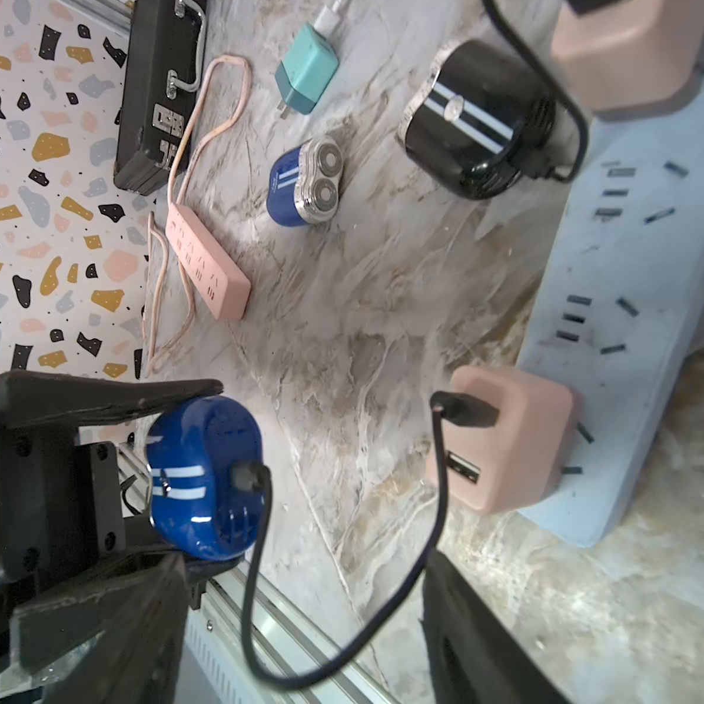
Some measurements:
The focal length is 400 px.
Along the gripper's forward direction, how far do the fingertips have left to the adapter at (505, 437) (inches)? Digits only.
1
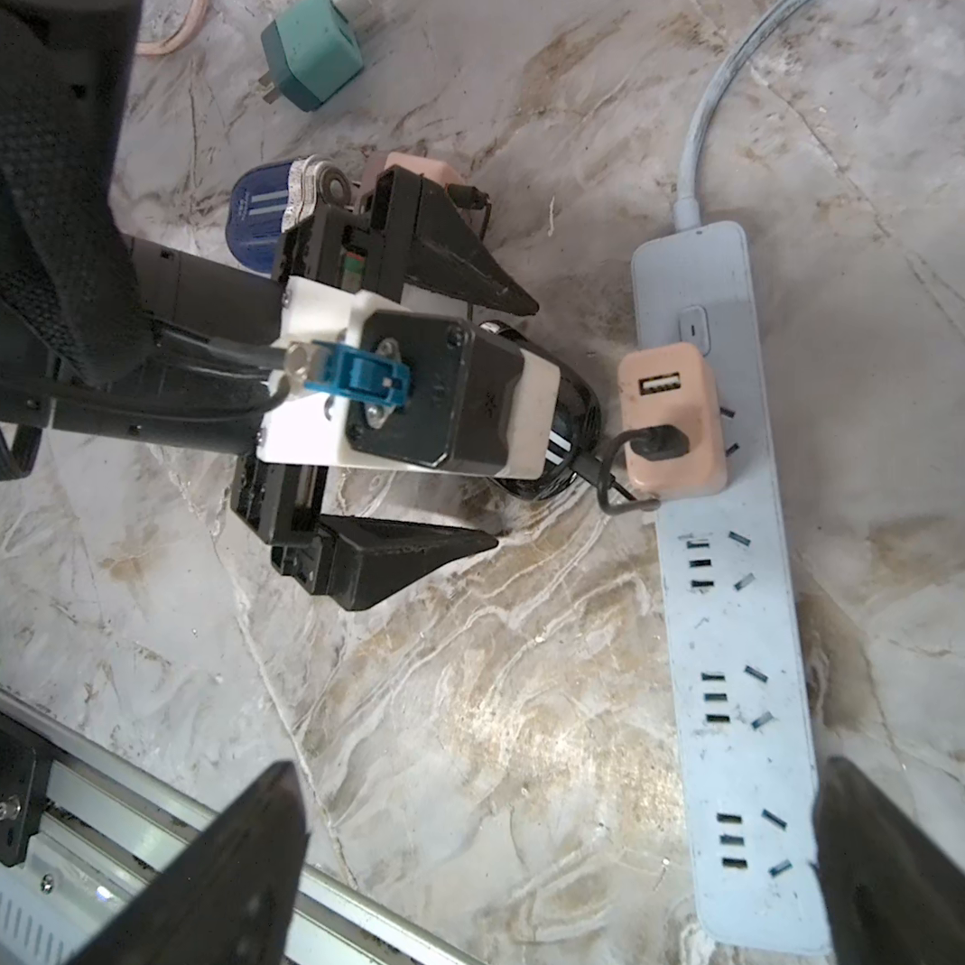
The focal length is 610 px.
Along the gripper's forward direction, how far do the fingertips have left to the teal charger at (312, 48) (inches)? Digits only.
12
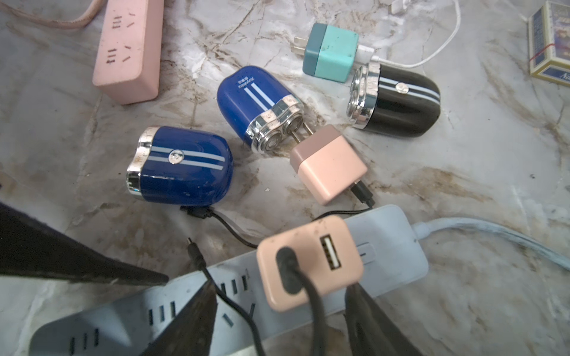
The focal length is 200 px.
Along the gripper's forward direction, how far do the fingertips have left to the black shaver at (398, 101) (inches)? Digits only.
4
